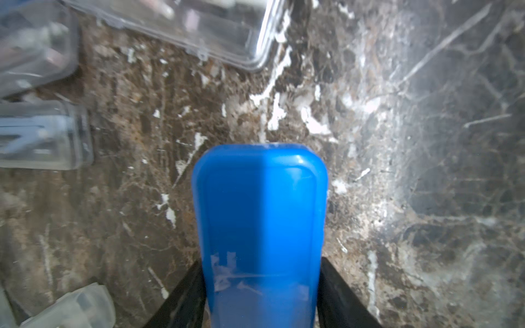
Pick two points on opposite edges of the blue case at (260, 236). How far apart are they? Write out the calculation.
Physical size: about 4.7 cm
Endpoints: (198, 236), (323, 236)
Size in the image = 323 - 198 = 125 px
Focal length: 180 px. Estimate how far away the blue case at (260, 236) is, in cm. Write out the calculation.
Distance from the camera = focal length * physical size / size in the image = 180 * 4.7 / 125 = 6.8 cm
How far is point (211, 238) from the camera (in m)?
0.069
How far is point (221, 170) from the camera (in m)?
0.062
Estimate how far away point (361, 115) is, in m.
0.099
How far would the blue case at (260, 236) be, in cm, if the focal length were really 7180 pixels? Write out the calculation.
Distance from the camera = focal length * physical size / size in the image = 7180 * 4.7 / 125 = 270.0 cm
